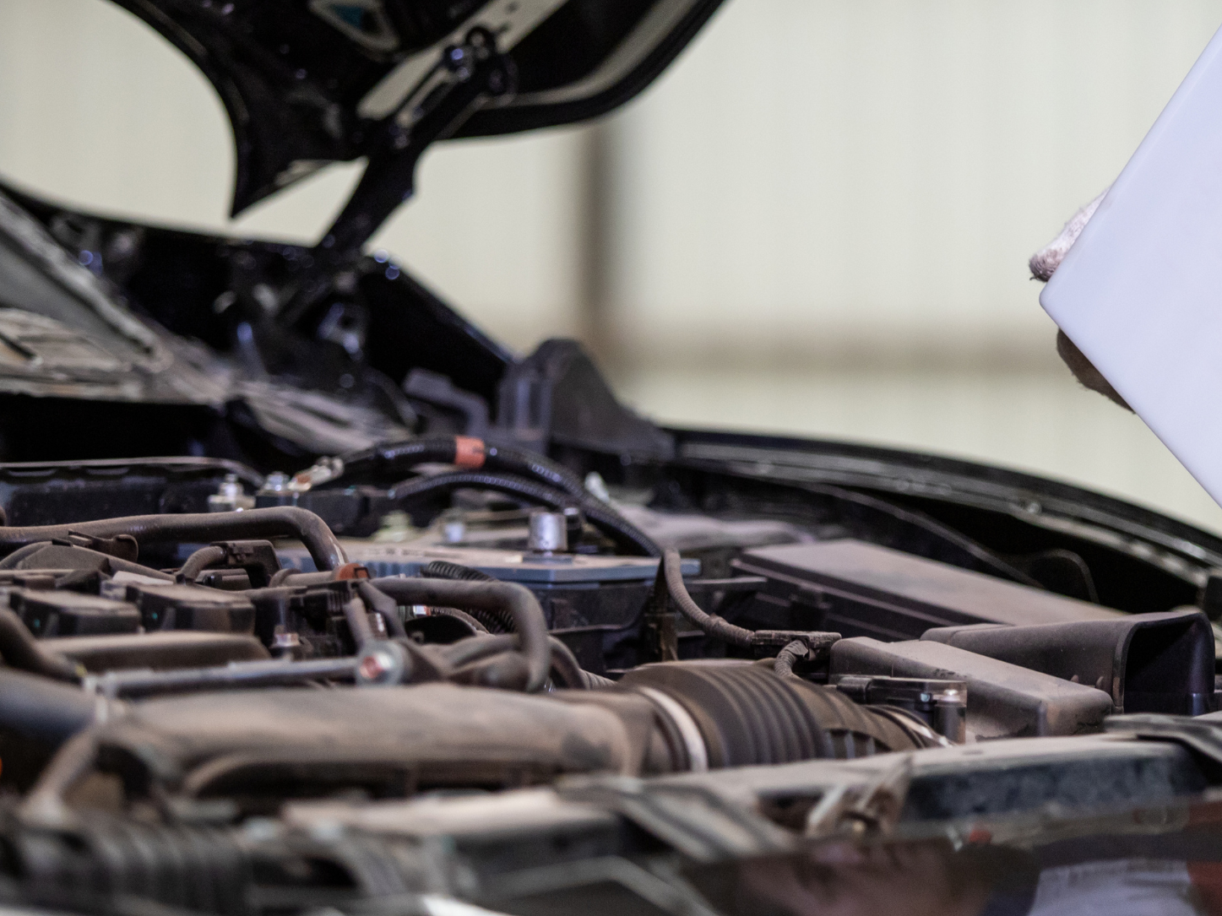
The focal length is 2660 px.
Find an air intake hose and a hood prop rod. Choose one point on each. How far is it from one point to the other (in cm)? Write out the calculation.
Air intake hose: at (758, 715), depth ≈ 111.3 cm
Hood prop rod: at (401, 156), depth ≈ 185.5 cm
Gap in the image plane ≈ 40.6 cm
Depth gap = 185.5 - 111.3 = 74.2 cm
Straight-line distance = √(gap in the image plane² + depth gap²) = √(40.6² + 74.2²) = 84.6 cm
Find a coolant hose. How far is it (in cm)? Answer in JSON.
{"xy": [133, 525], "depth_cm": 128.4}
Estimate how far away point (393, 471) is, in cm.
153.0
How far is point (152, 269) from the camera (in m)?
1.908
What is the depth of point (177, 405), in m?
1.625
